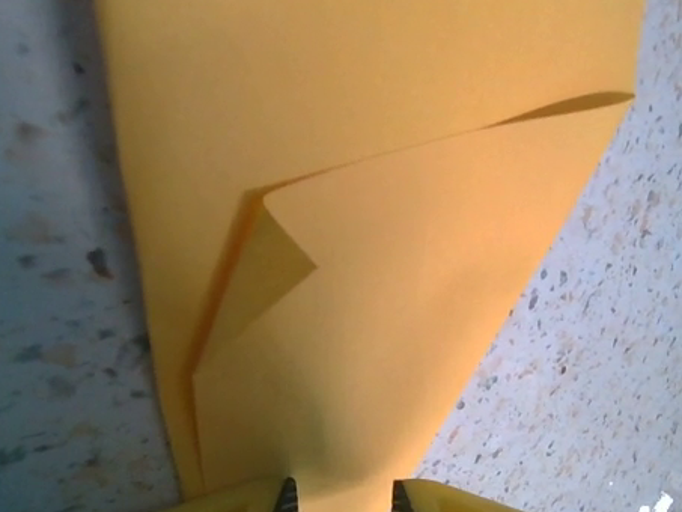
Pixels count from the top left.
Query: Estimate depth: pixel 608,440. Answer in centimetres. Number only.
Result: 16.6
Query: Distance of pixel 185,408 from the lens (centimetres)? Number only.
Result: 7.4
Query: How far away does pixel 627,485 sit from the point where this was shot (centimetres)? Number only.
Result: 18.8
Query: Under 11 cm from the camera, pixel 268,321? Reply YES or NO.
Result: YES
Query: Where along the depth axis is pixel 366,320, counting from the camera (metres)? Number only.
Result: 0.087
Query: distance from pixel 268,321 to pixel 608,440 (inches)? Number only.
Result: 5.2
